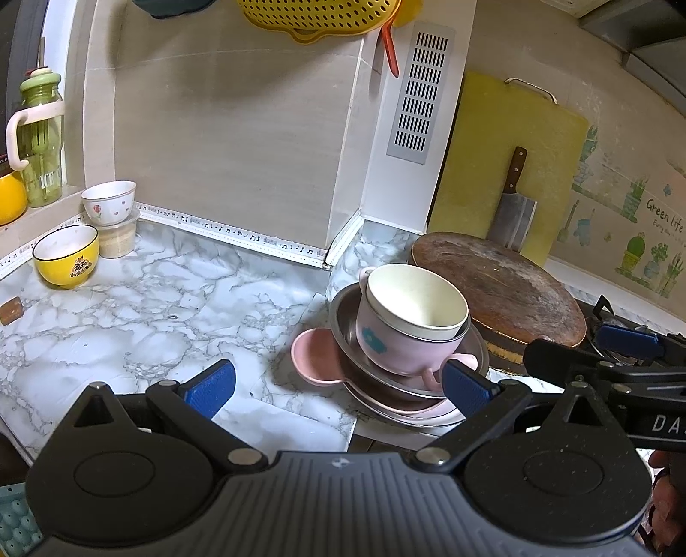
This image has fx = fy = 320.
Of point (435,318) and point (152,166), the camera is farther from point (152,166).
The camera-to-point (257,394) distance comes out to 33.1 centimeters.
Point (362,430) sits 32.2 centimeters from the camera.
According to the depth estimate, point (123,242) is 49.5 centimeters from the camera.
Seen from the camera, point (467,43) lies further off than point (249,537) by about 41.3 centimeters.
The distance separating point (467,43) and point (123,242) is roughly 75.8 centimeters.
